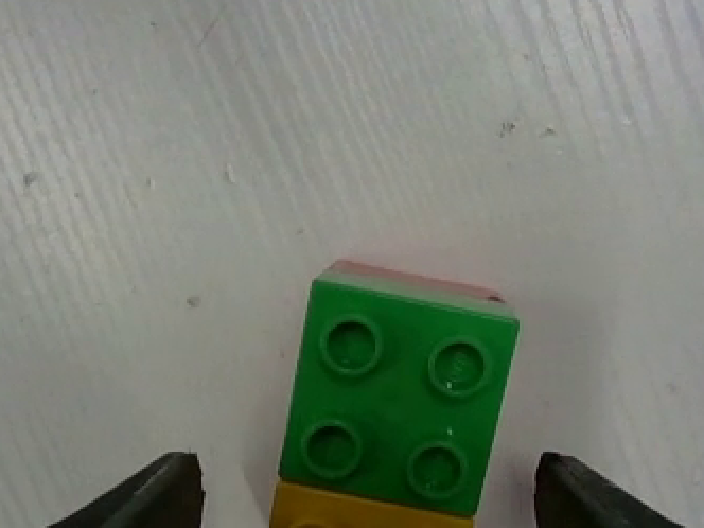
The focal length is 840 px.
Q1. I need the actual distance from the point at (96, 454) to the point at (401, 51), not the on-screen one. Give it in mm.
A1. 99mm

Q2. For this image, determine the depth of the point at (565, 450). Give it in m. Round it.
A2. 0.16m

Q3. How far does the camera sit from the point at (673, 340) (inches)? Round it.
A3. 6in

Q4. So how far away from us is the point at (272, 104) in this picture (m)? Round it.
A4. 0.16m

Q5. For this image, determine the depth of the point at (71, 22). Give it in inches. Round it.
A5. 6in

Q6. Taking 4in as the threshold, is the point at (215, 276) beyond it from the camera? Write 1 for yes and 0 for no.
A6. 1

